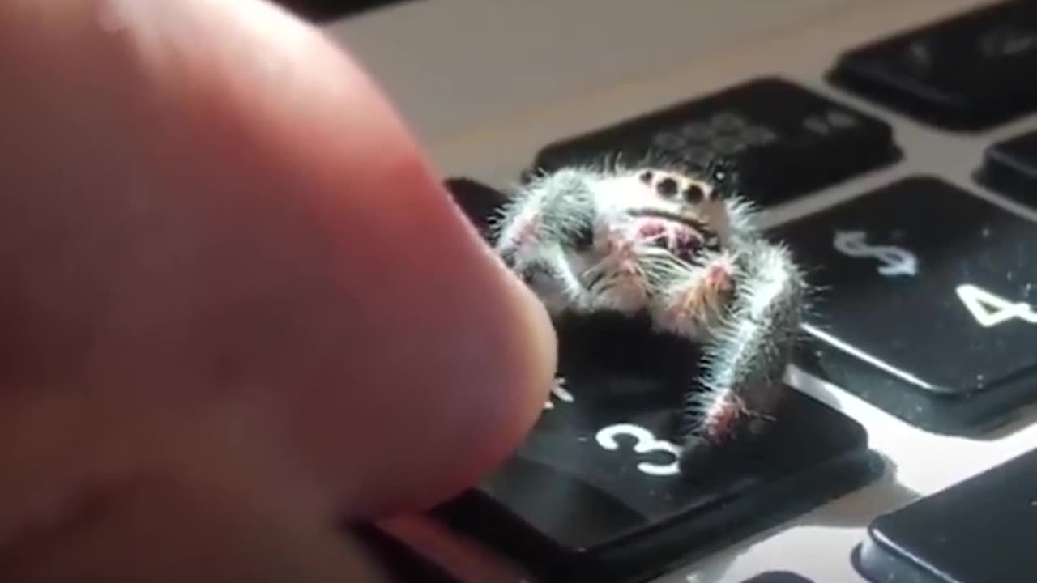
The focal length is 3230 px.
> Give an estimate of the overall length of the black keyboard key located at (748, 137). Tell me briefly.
Measured along its longest side, the black keyboard key located at (748, 137) is about 1.5 cm.
